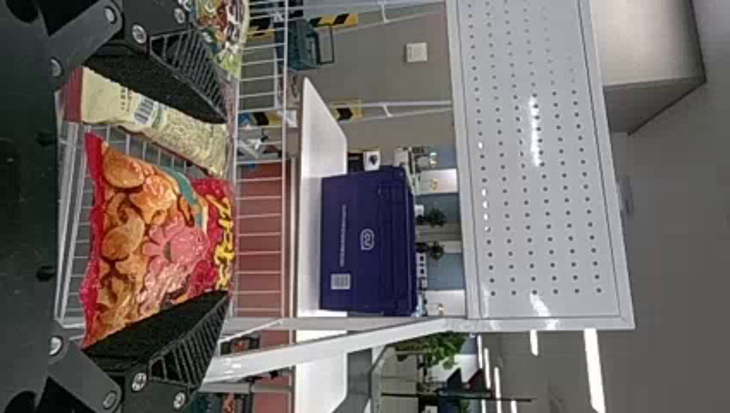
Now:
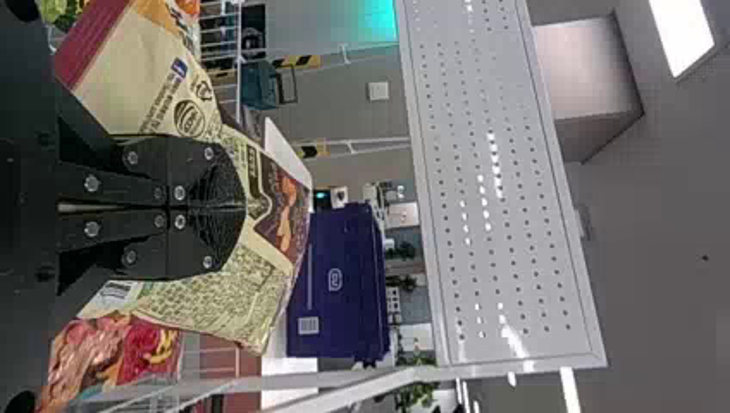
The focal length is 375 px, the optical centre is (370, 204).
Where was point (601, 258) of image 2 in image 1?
[640, 234]
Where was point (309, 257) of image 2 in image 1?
[342, 216]
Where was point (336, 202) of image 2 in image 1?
[369, 165]
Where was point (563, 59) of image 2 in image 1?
[619, 19]
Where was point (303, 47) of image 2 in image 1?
[341, 4]
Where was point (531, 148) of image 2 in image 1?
[575, 113]
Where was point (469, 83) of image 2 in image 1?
[516, 44]
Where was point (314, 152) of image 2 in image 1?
[349, 114]
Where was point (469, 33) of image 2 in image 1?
out of view
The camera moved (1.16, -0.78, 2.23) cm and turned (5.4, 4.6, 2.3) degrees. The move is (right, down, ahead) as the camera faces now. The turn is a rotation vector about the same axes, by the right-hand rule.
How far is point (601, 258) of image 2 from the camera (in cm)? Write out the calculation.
Match in image 1: (640, 234)
Lens distortion: small
Corrected for the turn = (640, 234) rotated by (-5.4, -4.6, -2.3) degrees = (601, 258)
Parallax in x = 601 − 601 = 0 px, too small to triangulate
Depth by eye ≈ 275.7 cm
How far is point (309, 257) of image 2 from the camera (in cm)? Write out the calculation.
Match in image 1: (342, 216)
Lens distortion: small
Corrected for the turn = (342, 216) rotated by (-5.4, -4.6, -2.3) degrees = (312, 254)
Parallax in x = 312 − 309 = 3 px, too small to triangulate
Depth by eye ≈ 134.5 cm
